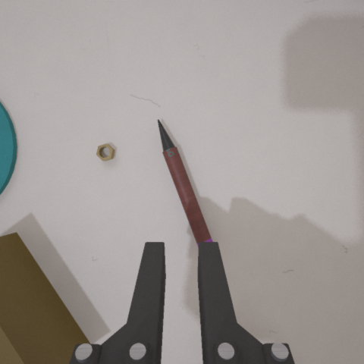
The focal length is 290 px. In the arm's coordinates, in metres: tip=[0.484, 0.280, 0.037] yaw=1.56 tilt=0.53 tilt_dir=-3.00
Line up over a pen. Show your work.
Pen: pixel (183, 188)
Where the gripper would land: (189, 237)
Error right in the image: about -0.002 m
Error up in the image: about 0.031 m
Image right, in the arm's axes = (cos(yaw), sin(yaw)) = (cos(1.56), sin(1.56)) = (0.011, 1.000)
Image up, in the arm's axes = (-sin(yaw), cos(yaw)) = (-1.000, 0.011)
Move = error right * image right + error up * image up = -0.002 * (0.011, 1.000) + 0.031 * (-1.000, 0.011) = (-0.031, -0.002) m
Target = tip + move = (0.484, 0.280) + (-0.031, -0.002) = (0.453, 0.278) m
Length of the move = sqrt((-0.031)^2 + (-0.002)^2) = 0.031 m
Lined up before the move (within 0.02 m)? 0.031 >= 0.02, so no
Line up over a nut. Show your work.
Nut: pixel (101, 148)
Where the gripper would land: (189, 237)
Error right in the image: about -0.055 m
Error up in the image: about 0.055 m
Image right, in the arm's axes = (cos(yaw), sin(yaw)) = (cos(1.56), sin(1.56)) = (0.011, 1.000)
Image up, in the arm's axes = (-sin(yaw), cos(yaw)) = (-1.000, 0.011)
Move = error right * image right + error up * image up = -0.055 * (0.011, 1.000) + 0.055 * (-1.000, 0.011) = (-0.056, -0.054) m
Target = tip + move = (0.484, 0.280) + (-0.056, -0.054) = (0.428, 0.226) m
Length of the move = sqrt((-0.056)^2 + (-0.054)^2) = 0.078 m
Lined up before the move (within 0.02 m)? 0.078 >= 0.02, so no
